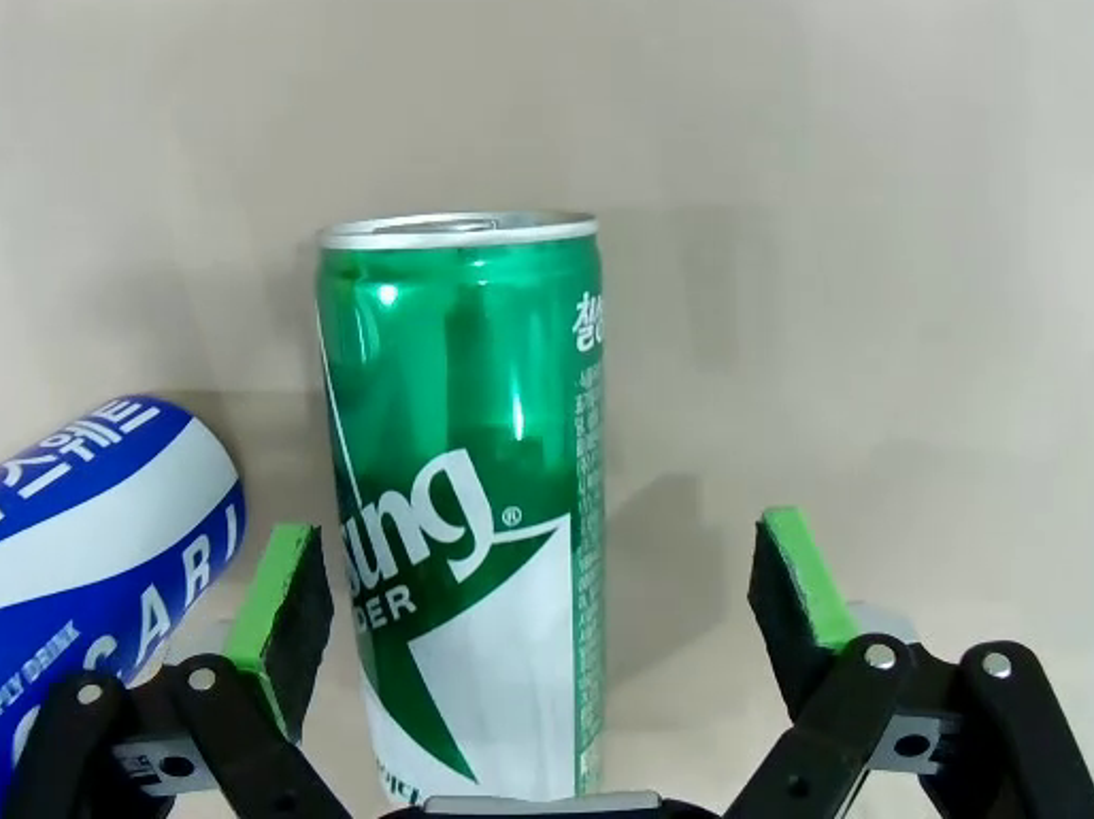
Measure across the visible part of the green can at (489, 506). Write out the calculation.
True size: about 4.6 cm
Edges: (341, 511), (602, 503)
Apparent size = sqrt((602 - 341)^2 + (511 - 503)^2) = 261 px
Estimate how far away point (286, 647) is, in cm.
10.8
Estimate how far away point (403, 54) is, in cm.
15.6
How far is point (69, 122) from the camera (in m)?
0.161
